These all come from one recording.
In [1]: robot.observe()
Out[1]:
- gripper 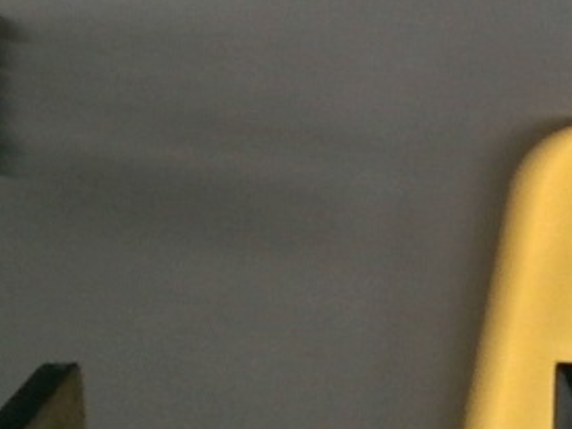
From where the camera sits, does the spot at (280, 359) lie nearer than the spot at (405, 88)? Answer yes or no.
no
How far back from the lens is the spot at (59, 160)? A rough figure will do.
40 cm
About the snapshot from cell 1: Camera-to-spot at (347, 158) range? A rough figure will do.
38 cm
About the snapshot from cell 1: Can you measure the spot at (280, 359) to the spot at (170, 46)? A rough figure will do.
17 cm
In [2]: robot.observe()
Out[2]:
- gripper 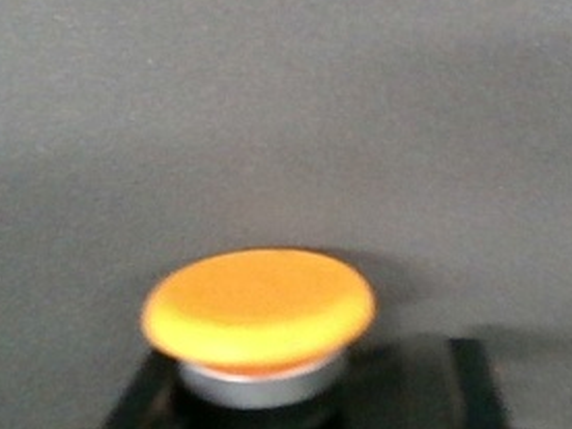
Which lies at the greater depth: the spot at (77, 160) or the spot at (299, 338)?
the spot at (77, 160)
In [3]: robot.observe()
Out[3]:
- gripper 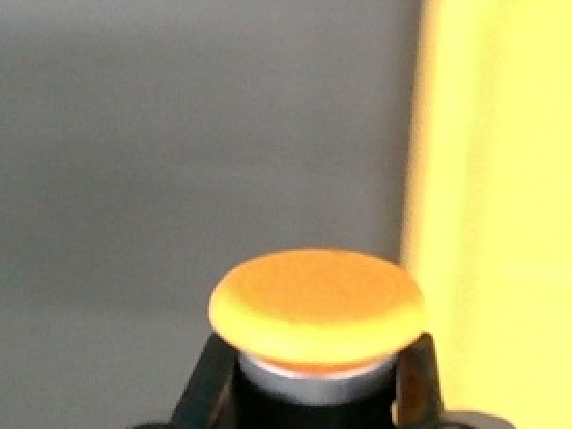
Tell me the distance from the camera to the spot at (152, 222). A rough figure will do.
41 cm
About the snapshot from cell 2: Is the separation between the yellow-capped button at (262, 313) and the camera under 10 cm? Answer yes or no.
no
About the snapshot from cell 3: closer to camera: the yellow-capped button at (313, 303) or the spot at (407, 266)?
the yellow-capped button at (313, 303)
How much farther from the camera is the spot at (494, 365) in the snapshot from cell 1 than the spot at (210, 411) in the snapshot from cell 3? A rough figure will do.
24 cm
